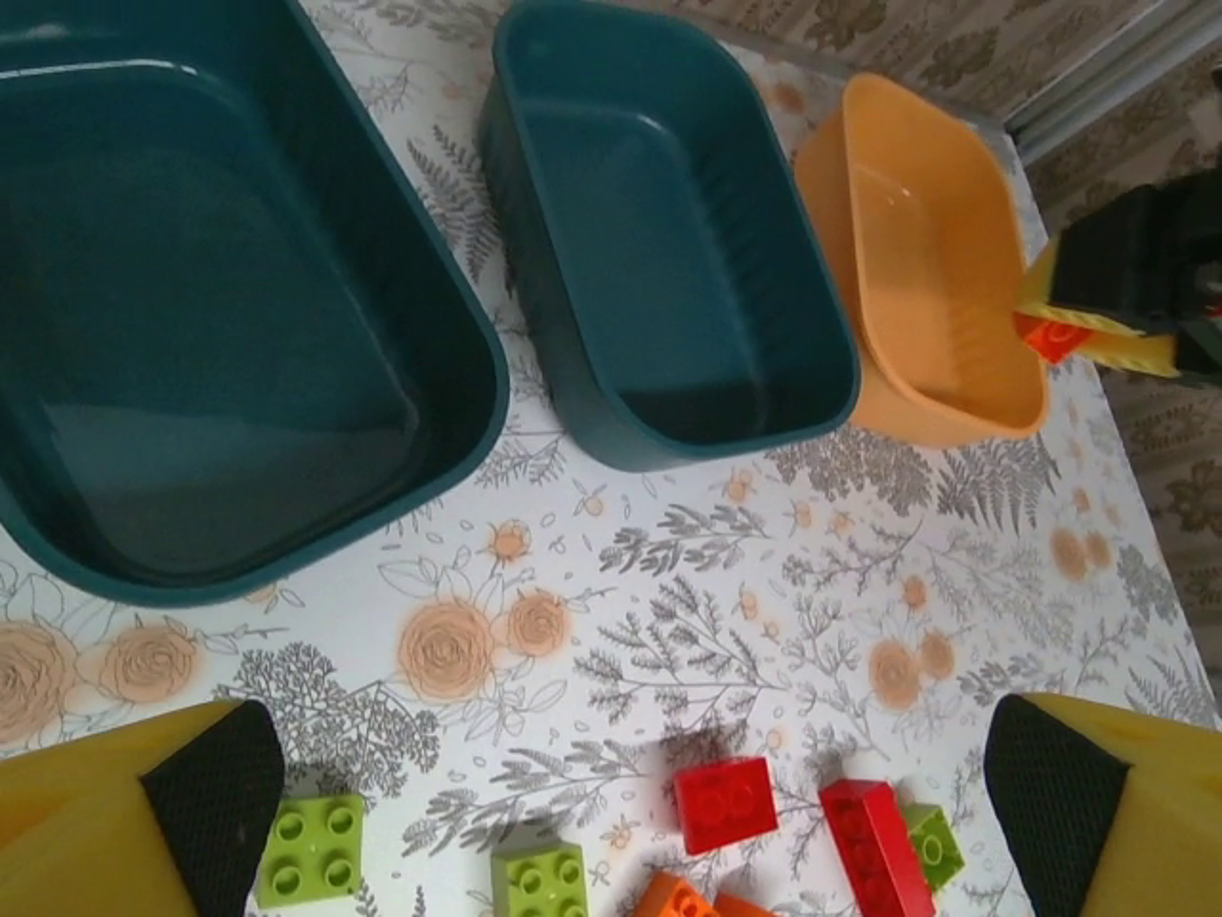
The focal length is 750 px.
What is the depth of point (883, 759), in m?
0.402
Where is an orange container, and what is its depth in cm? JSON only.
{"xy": [905, 195], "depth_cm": 56.8}
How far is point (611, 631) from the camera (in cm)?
34.8
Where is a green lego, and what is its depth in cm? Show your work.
Position in the image: (537, 883)
Opposite edges: (493, 879), (583, 879)
Apparent size = 583 − 493 = 90 px
True size ≈ 3.4 cm
Depth = focal length × true size / apparent size = 750 × 3.4 / 90 = 28.3 cm
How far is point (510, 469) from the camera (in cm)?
34.8
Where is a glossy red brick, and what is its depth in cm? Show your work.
Position in the image: (728, 807)
Opposite edges: (717, 764), (733, 841)
Apparent size = √((733 − 717)² + (841 − 764)²) = 79 px
True size ≈ 3.3 cm
Depth = focal length × true size / apparent size = 750 × 3.3 / 79 = 31.3 cm
